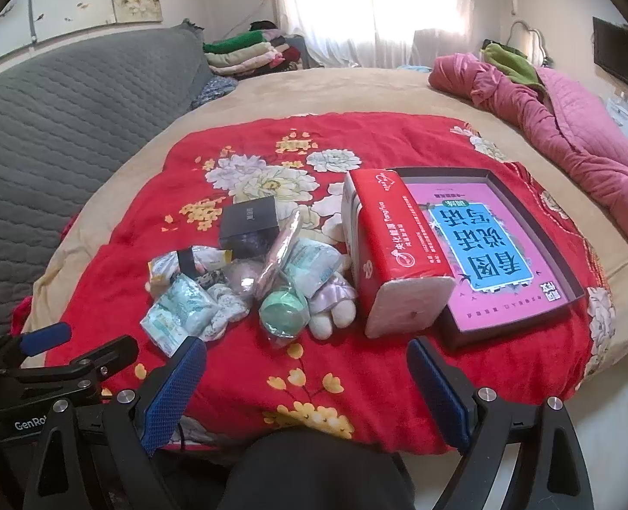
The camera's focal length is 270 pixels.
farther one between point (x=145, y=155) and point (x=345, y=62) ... point (x=345, y=62)
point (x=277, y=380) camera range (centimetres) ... 22.3
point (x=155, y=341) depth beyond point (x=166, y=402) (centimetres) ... 15.7
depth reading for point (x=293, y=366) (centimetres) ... 23.4
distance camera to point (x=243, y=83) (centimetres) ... 141.9
